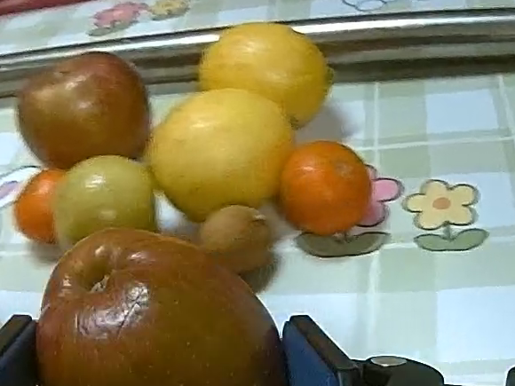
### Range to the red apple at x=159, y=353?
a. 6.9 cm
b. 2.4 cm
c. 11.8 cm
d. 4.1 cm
c

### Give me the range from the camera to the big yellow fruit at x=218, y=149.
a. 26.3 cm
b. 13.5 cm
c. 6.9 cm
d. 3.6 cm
a

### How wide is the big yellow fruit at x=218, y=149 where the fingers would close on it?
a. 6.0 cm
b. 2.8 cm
a

